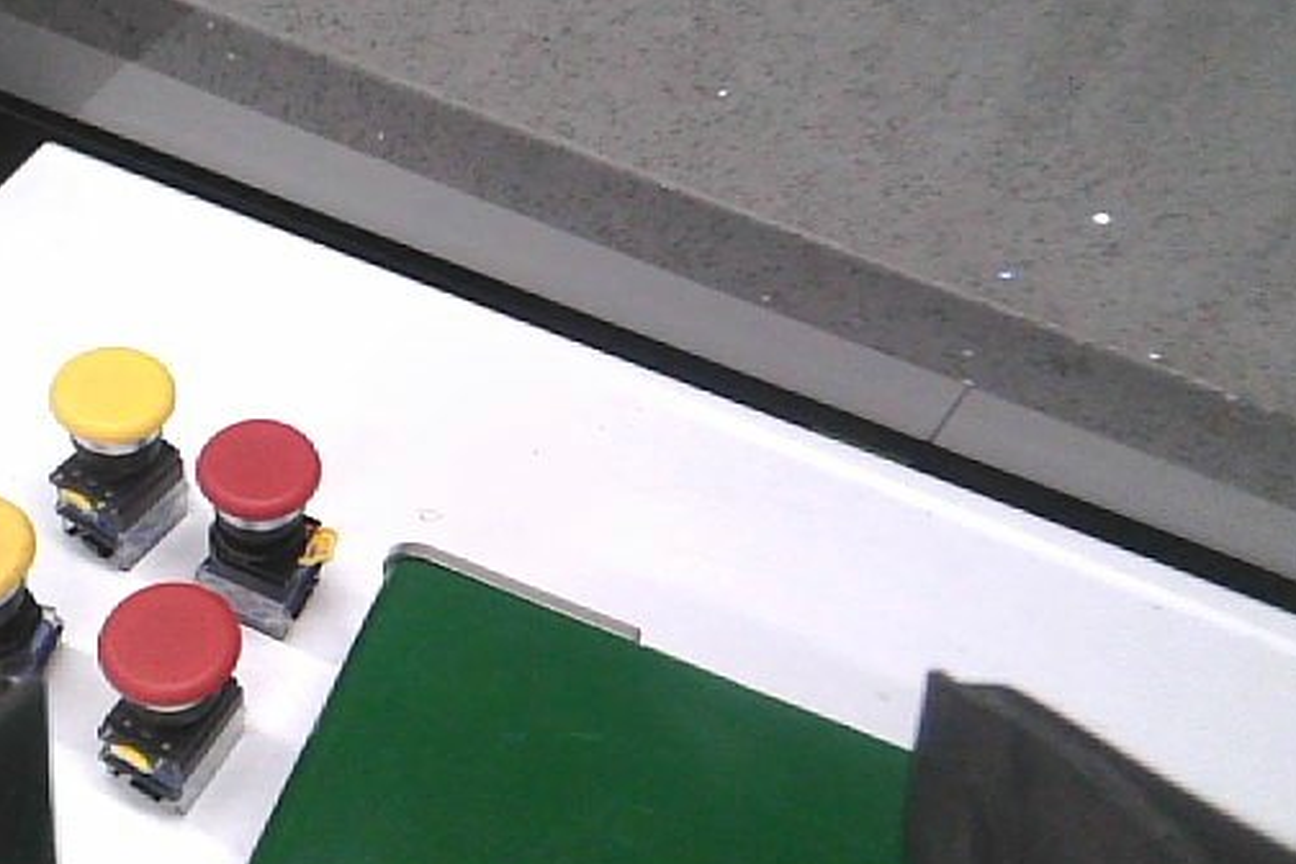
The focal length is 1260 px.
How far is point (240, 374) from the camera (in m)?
0.51
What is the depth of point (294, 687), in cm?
42.4
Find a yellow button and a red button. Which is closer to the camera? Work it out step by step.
Yellow button: at (114, 392), depth ≈ 39.5 cm
Red button: at (171, 644), depth ≈ 34.5 cm
Depths: 34.5 < 39.5
Answer: red button
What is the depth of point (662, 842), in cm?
34.2
